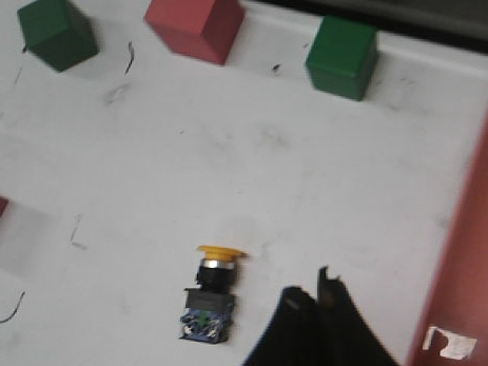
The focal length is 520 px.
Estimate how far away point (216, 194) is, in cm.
48.1
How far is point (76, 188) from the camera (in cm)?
50.5
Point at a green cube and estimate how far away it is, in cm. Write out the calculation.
Position in the image: (59, 37)
Edge pixels: (27, 47), (85, 17)
Span in pixels = √((85 - 27)² + (47 - 17)²) = 65 px
Actual span ≈ 6.6 cm
Distance = focal length · actual span / span in pixels = 520 · 6.6 / 65 = 52.8 cm
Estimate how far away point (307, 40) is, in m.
0.504
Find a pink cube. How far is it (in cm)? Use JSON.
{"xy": [195, 11], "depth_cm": 46.1}
